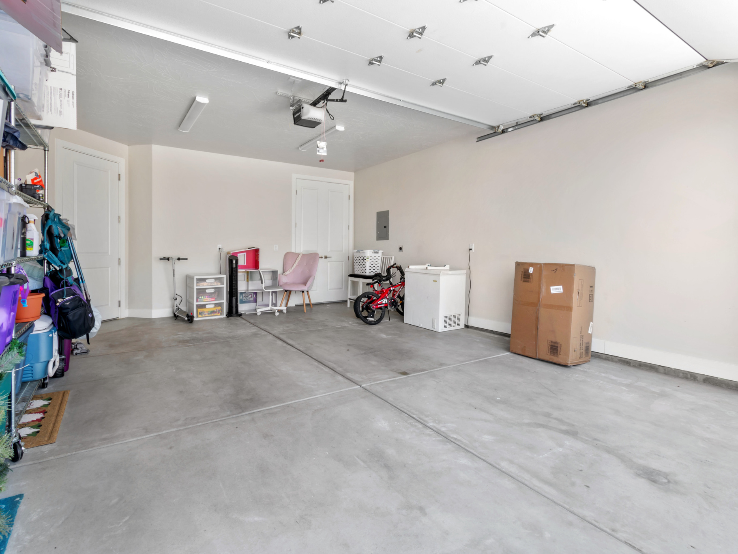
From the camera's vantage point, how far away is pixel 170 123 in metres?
4.45

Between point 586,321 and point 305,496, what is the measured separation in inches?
127

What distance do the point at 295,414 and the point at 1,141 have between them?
1997 millimetres

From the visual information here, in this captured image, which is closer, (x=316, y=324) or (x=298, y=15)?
(x=298, y=15)

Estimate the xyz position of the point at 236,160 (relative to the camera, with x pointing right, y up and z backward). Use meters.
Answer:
(-2.27, 1.98, -6.07)

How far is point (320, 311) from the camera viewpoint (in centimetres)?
637

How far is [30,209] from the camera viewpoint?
396 centimetres

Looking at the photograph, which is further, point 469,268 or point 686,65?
point 469,268

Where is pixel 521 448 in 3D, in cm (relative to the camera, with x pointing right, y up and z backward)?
(84, -96, -206)

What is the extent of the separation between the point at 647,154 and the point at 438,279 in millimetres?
2454

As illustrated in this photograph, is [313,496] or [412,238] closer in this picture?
[313,496]

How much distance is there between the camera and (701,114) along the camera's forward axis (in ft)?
10.5

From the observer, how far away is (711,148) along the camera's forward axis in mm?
3168

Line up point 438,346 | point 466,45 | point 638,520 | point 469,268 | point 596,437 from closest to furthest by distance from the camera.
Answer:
point 638,520
point 596,437
point 466,45
point 438,346
point 469,268

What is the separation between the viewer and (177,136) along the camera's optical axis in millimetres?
4994

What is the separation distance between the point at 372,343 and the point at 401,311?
1756mm

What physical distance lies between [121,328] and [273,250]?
270cm

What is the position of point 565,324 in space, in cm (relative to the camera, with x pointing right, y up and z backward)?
(184, -45, -349)

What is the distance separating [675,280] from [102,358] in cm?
541

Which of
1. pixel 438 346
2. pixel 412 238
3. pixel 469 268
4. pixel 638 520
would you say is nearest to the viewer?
pixel 638 520

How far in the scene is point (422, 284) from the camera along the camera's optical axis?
5110 mm

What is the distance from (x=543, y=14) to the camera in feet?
7.94

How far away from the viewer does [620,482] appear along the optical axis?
1791mm
